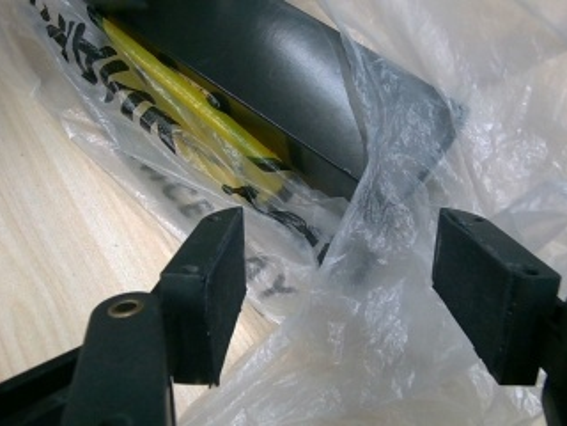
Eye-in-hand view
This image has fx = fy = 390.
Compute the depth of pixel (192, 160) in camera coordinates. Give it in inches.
That's 7.0 in.

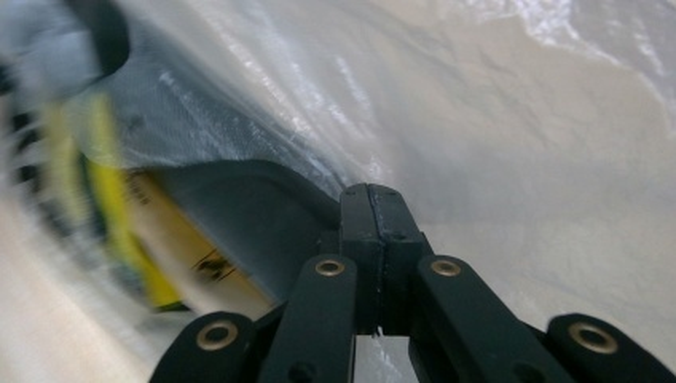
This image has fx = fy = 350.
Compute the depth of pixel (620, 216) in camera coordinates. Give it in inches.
That's 6.8 in.

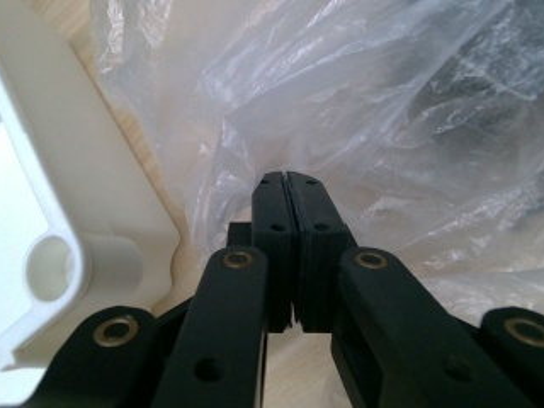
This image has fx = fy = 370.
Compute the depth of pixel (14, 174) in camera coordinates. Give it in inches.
That's 8.0 in.

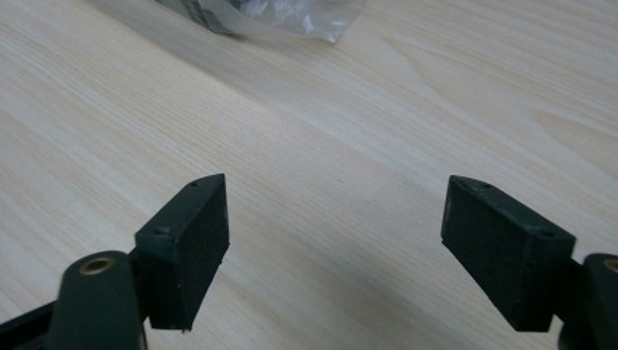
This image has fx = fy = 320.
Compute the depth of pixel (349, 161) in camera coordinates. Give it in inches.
That's 6.0 in.

